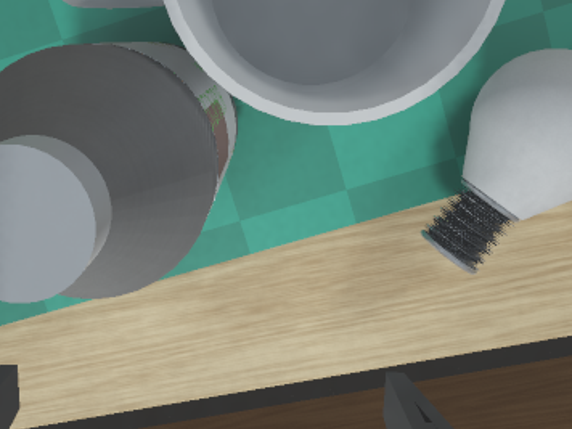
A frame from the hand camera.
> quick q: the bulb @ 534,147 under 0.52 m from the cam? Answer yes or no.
Yes.
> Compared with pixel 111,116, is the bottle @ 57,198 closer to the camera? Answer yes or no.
Yes.
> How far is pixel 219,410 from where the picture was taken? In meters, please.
1.032 m.
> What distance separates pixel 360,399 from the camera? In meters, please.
1.005 m.
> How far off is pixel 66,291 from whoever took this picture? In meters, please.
0.179 m.
